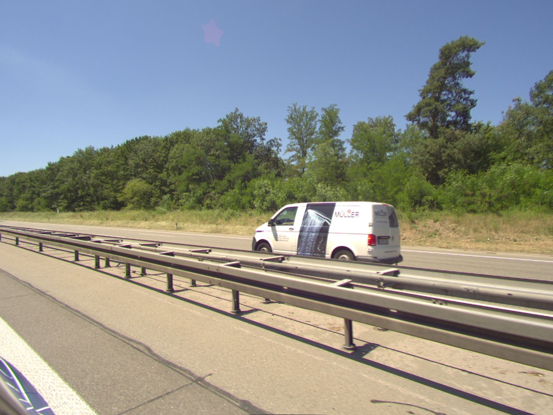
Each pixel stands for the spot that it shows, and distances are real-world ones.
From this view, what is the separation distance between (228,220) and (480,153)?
91.3 ft

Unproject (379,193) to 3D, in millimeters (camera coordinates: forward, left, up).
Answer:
(34732, -10473, 1435)

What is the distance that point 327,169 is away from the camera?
40.0m

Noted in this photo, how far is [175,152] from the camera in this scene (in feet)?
227

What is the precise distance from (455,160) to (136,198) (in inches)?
2457

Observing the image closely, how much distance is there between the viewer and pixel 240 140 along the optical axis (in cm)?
6387

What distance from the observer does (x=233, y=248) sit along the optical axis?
55.1 feet

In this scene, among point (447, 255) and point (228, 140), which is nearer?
point (447, 255)

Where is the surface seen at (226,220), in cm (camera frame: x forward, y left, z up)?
(3927, 561, -137)

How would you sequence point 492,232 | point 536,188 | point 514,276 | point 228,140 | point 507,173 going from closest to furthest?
point 514,276, point 492,232, point 536,188, point 507,173, point 228,140

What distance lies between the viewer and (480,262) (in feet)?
22.9

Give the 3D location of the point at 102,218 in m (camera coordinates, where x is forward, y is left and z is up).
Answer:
(63.69, 31.45, -1.96)

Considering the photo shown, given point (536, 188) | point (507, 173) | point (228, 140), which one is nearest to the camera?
point (536, 188)

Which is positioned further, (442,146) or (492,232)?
(442,146)

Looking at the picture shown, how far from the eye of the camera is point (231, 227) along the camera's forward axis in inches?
1452

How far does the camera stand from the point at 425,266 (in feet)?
24.4

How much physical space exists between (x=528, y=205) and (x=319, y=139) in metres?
31.3

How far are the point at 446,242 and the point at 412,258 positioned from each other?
0.83 metres

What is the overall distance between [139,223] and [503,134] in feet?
154

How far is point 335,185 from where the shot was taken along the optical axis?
40.2 meters

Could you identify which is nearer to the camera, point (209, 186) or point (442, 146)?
point (442, 146)

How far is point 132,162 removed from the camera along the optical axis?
264 ft

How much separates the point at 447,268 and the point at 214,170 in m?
55.0
